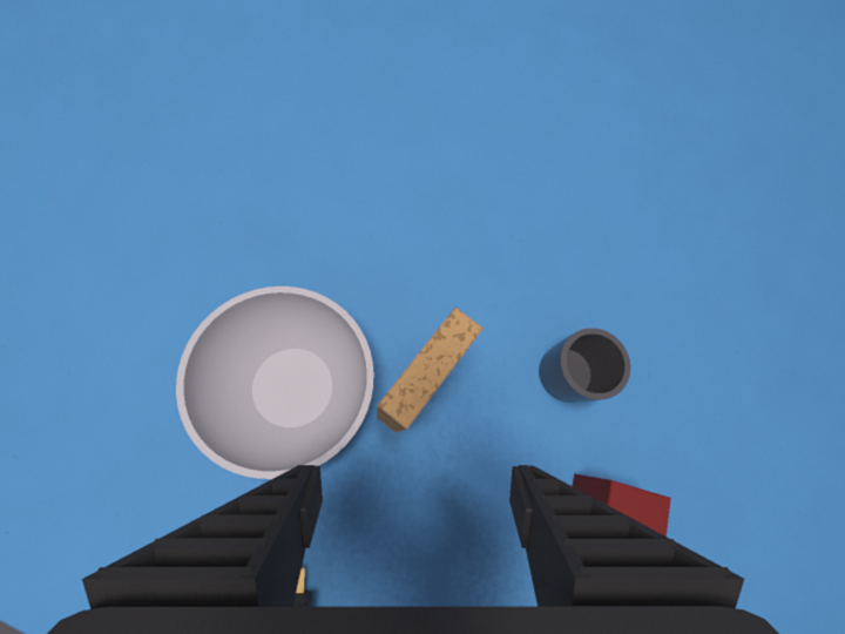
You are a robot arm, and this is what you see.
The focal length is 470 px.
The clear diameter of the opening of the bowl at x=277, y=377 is 4.4 inches.
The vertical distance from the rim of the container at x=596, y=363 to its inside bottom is 2.0 inches.
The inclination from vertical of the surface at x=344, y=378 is 36°.
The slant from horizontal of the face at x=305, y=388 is 0°.
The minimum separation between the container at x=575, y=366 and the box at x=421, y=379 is 2.9 inches.
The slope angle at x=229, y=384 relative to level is 55°.
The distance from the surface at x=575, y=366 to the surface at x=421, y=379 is 7.6 inches.
